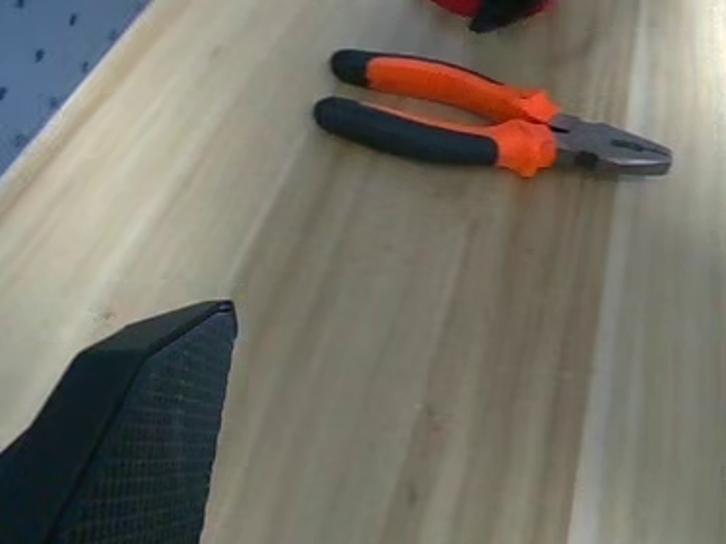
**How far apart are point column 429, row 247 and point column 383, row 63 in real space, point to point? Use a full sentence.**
From point column 429, row 247 to point column 383, row 63 it is 97 millimeters.

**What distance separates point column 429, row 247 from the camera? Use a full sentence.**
The z-distance from the camera to point column 429, row 247 is 304 millimeters.

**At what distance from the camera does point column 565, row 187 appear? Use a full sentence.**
In this image, the depth of point column 565, row 187 is roughly 332 millimeters.

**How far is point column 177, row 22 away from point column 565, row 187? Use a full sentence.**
Measured point to point, point column 177, row 22 and point column 565, row 187 are 196 millimeters apart.

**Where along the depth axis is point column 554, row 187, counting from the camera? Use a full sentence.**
The distance between the camera and point column 554, row 187 comes out to 331 millimeters.

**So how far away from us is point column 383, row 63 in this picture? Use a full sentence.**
Looking through the camera, point column 383, row 63 is about 348 millimeters away.

